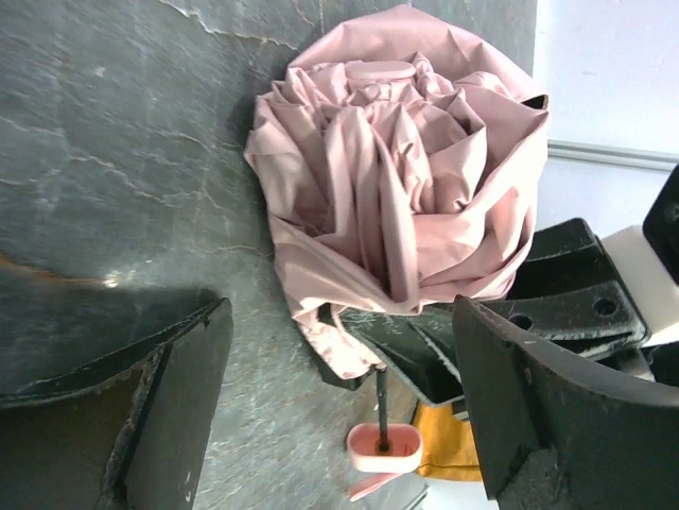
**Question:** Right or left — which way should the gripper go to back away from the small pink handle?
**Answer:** left

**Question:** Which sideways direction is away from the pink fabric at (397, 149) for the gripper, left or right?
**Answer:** left

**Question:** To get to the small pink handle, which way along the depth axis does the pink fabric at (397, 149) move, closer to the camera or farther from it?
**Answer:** farther

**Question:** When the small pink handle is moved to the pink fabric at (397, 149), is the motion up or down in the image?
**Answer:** up

